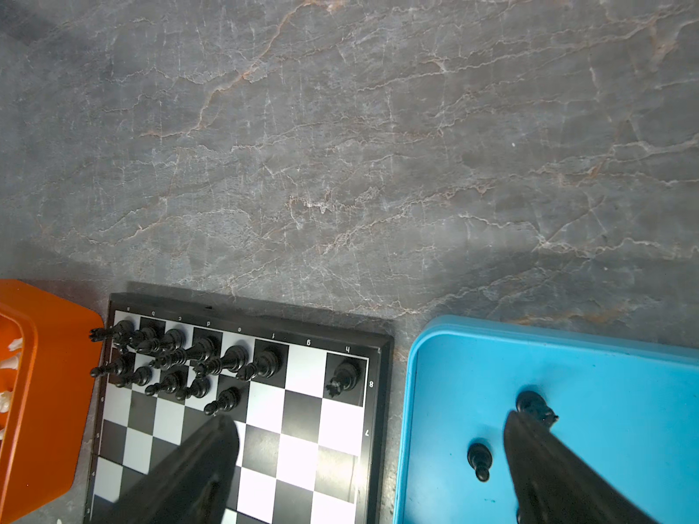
If I draw an arrow from the gripper to the pawn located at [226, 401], does it point right or left?
left
Would the pawn be cut away before the middle if you cropped the photo bit by bit from its right side?
no
